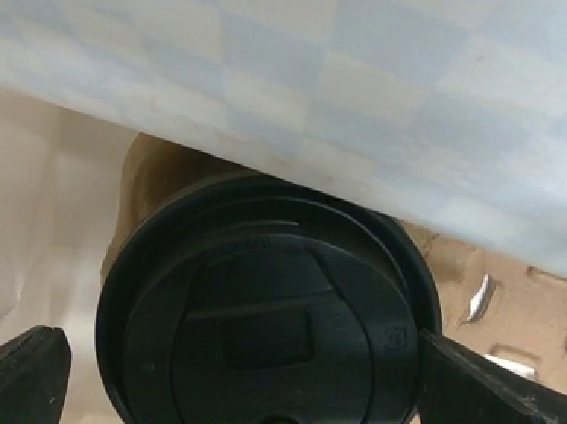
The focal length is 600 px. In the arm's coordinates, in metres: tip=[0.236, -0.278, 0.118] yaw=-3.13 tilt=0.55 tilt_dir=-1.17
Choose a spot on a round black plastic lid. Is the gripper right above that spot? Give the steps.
Round black plastic lid: pixel (266, 304)
Going straight down, the gripper lands at: (238, 342)
Gap right in the picture ≈ 0.008 m
Gap up in the picture ≈ 0.017 m
Picture right, in the arm's axes = (cos(yaw), sin(yaw)) = (cos(-3.13), sin(-3.13)) = (-1.000, -0.012)
Picture up, in the arm's axes = (-sin(yaw), cos(yaw)) = (0.012, -1.000)
Move = gap right * picture right + gap up * picture up = 0.008 * (-1.000, -0.012) + 0.017 * (0.012, -1.000) = (-0.008, -0.017) m
New position = tip + move = (0.236, -0.278) + (-0.008, -0.017) = (0.228, -0.295) m
Length of the move = sqrt((-0.008)^2 + (-0.017)^2) = 0.019 m
Lined up (within 0.02 m)? 0.019 < 0.02, so yes
